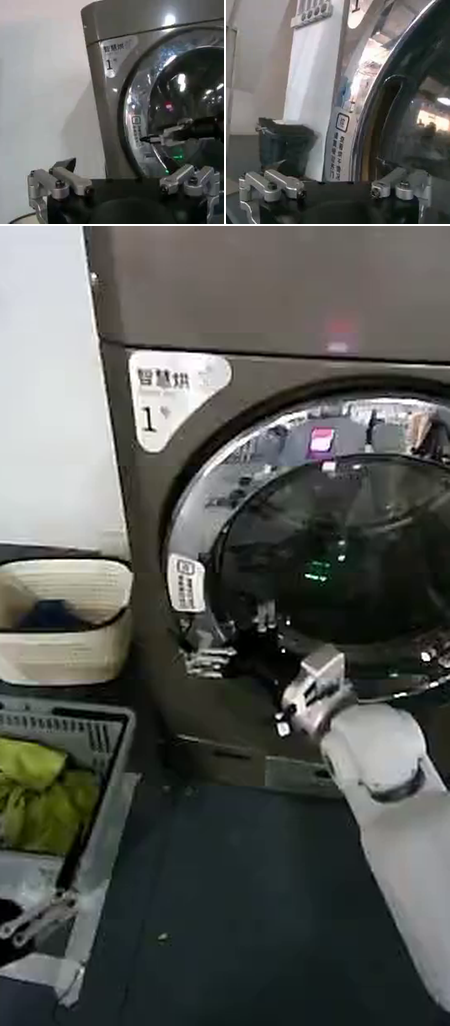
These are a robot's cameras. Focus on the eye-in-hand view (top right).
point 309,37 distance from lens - 1.855 metres
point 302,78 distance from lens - 1.872 metres
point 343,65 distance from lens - 0.381 metres
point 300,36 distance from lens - 1.975 metres
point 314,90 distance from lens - 1.728 metres
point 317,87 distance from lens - 1.697 metres
